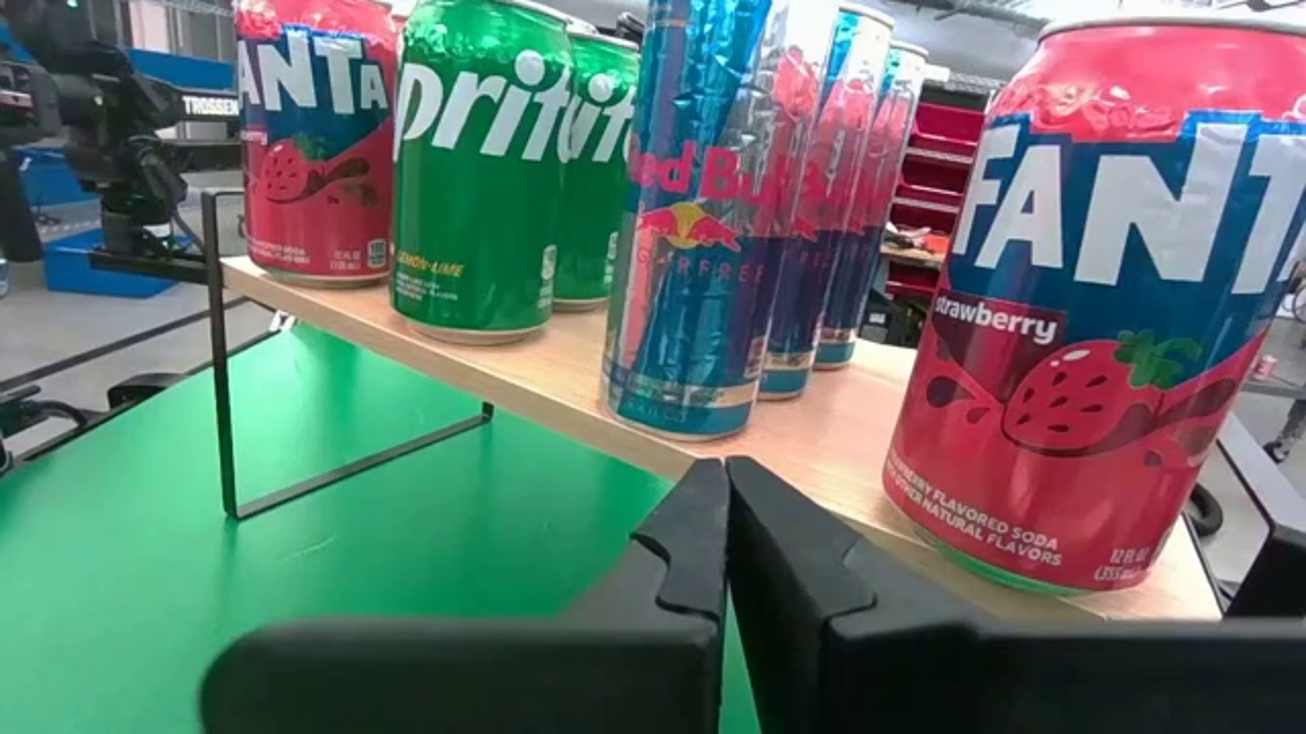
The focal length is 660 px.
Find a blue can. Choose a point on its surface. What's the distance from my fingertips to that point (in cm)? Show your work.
Where the fingertips would meet: pixel (719, 482), depth ≈ 10.9 cm
Blue can: pixel (727, 102), depth ≈ 17.2 cm
Ahead = object depth − fingertip depth = 17.2 − 10.9 = 6.3 cm
Right of the fingertips ≈ 0.8 cm
Down from the fingertips ≈ -8.9 cm
Distance = √(ahead² + right² + down²) = √(6.3² + 0.8² + (-8.9)²) = 10.9 cm
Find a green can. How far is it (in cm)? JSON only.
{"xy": [605, 78], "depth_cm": 28.0}
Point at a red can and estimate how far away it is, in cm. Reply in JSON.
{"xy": [315, 43], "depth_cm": 26.9}
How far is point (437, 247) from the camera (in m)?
0.24
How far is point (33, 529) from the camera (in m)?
0.35
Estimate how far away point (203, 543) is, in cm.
36.2
